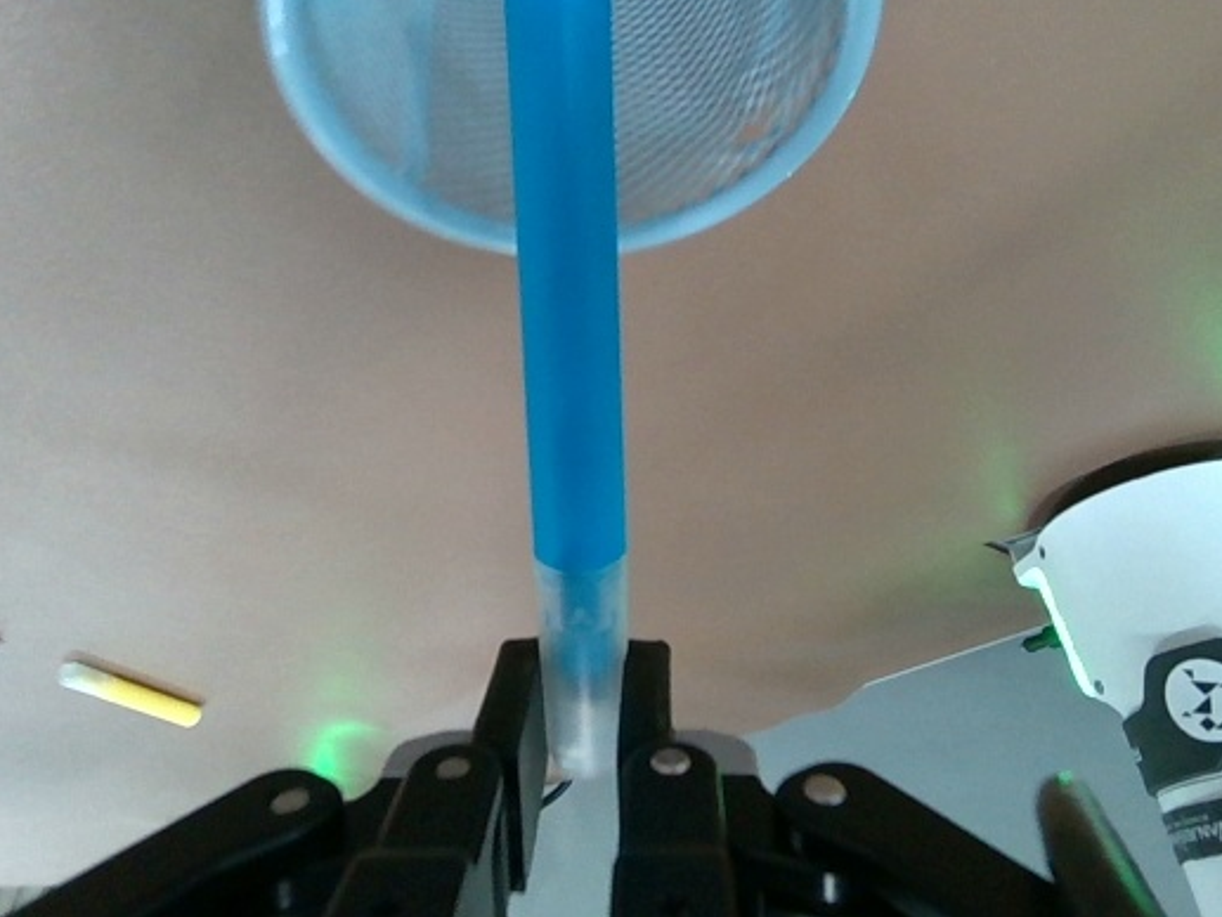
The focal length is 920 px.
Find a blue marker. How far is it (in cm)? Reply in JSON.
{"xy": [568, 256], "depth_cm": 12.9}
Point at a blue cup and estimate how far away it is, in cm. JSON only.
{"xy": [783, 67], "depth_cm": 16.1}
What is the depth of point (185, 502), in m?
0.436
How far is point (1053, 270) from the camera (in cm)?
34.3
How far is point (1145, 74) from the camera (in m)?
0.269
